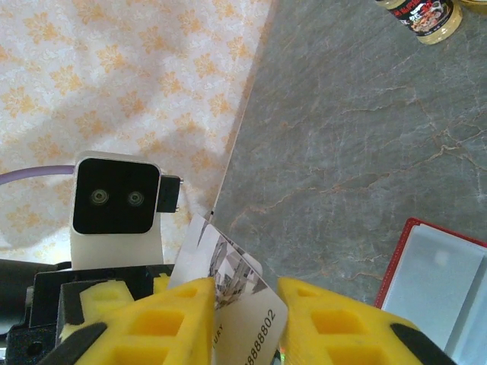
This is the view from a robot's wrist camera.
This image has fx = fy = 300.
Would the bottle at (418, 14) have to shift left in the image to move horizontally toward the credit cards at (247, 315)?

yes

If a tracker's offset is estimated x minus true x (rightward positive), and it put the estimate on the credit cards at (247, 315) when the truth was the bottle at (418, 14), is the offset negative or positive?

negative

